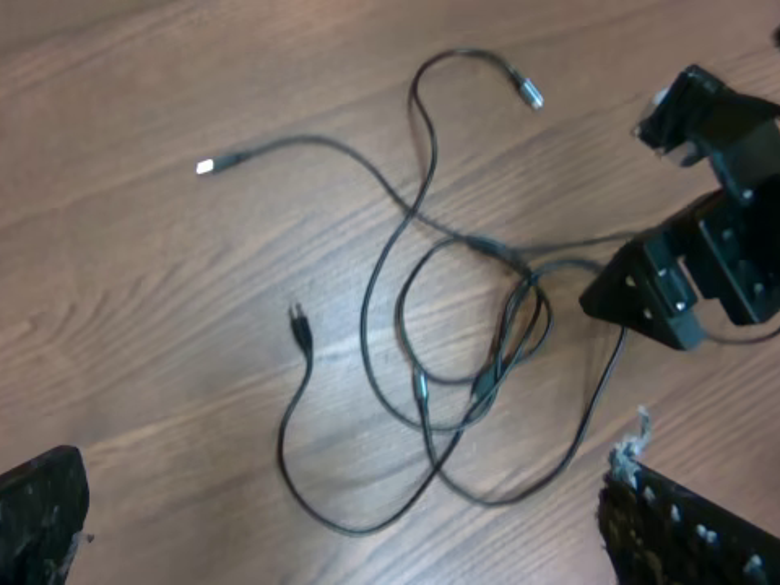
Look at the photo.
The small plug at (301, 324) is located 38.1 centimetres from the end effector's fingertips.
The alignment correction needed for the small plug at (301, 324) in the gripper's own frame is 4.4 centimetres left and 16.1 centimetres down.
